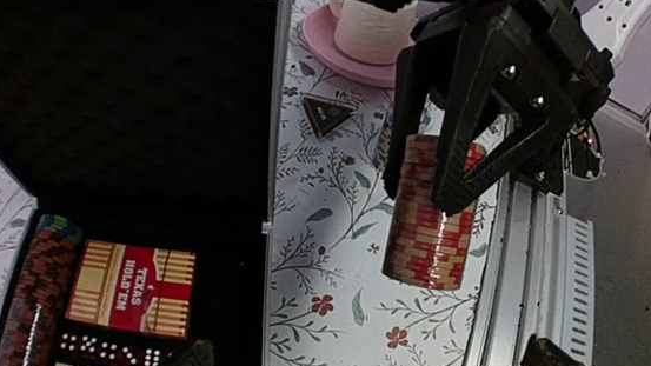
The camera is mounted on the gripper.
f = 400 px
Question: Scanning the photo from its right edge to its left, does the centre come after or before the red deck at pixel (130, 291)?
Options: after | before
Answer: before

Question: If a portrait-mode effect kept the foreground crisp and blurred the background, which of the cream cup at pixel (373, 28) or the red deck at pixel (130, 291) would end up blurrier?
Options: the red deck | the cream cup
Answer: the cream cup

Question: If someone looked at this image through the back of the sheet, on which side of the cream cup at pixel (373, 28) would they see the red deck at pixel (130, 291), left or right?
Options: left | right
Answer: right

